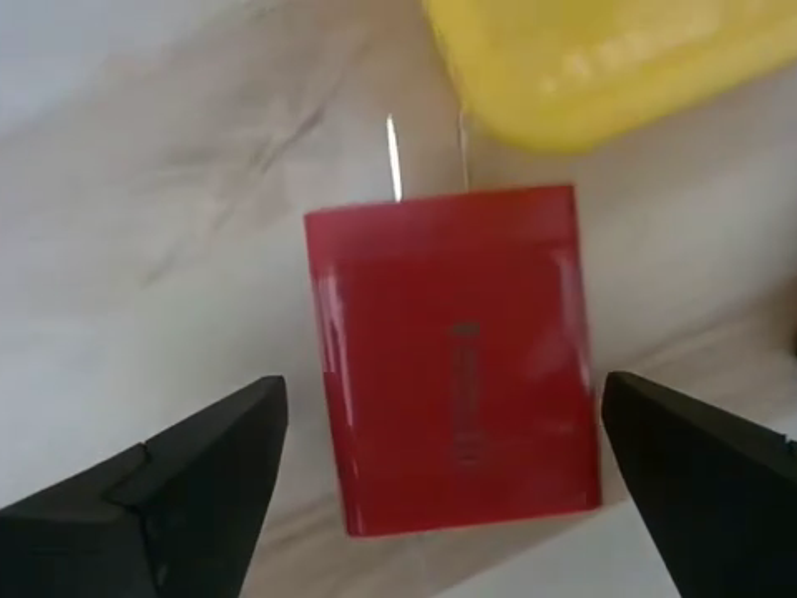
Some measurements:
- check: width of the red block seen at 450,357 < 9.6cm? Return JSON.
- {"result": true}
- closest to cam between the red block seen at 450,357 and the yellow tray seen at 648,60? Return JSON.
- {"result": "yellow tray"}
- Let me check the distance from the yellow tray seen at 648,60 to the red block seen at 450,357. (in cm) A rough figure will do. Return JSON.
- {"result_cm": 5}
